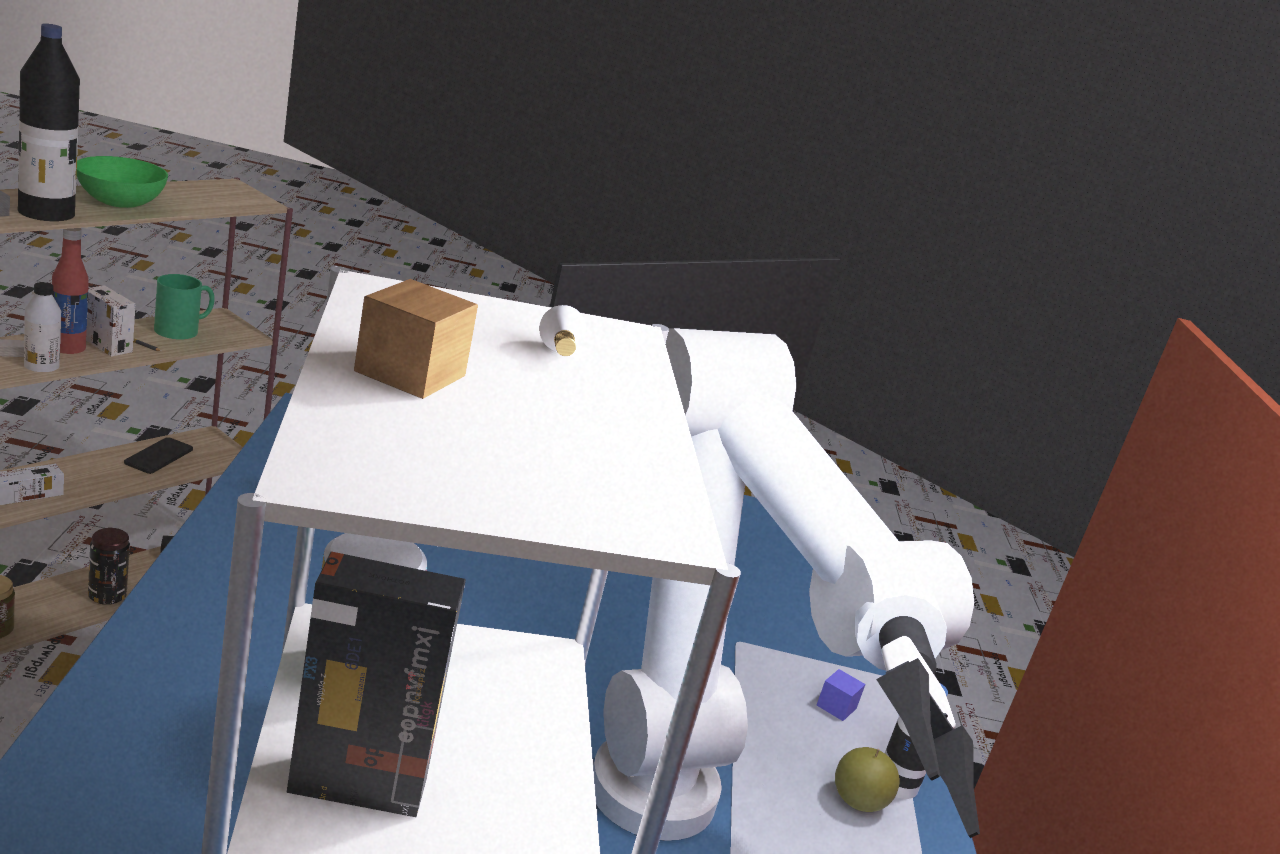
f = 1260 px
Given the box at pixel (373, 683) and the spot at (999, 92), the farther one from the lens is the spot at (999, 92).
The bulb at pixel (562, 329) and the box at pixel (373, 683) are 258 millimeters apart.
The distance from the camera to the spot at (1183, 101) is 3365 millimeters.
From where the picture was taken, the spot at (1186, 123) is about 3370 millimeters away.
As far as I can tell, the bulb at pixel (562, 329) is 831 millimeters from the camera.
